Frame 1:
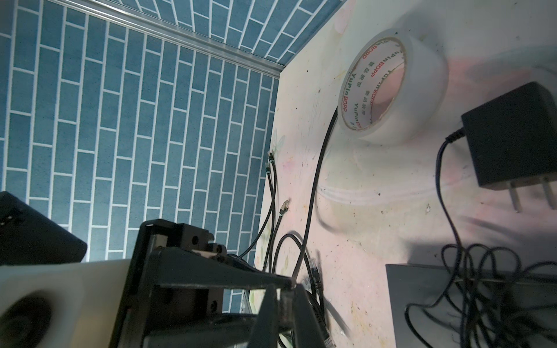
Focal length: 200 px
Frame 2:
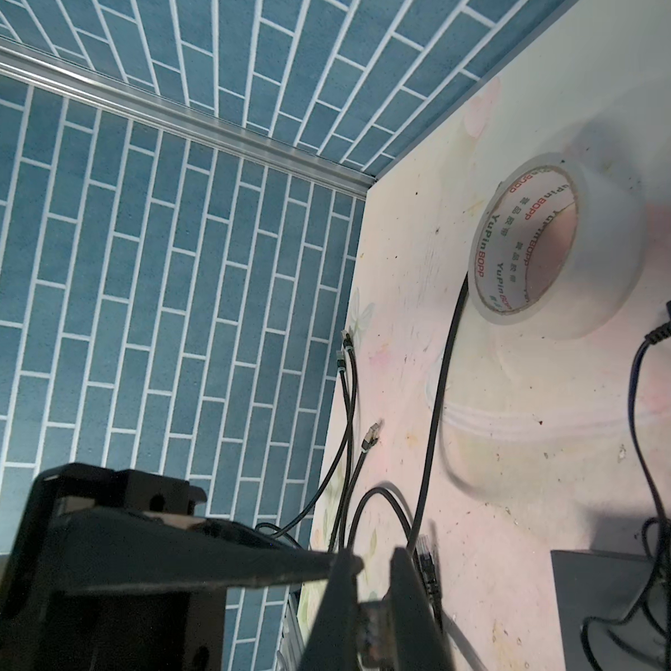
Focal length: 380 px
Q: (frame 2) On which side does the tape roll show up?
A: Right.
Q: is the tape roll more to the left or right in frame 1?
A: Right.
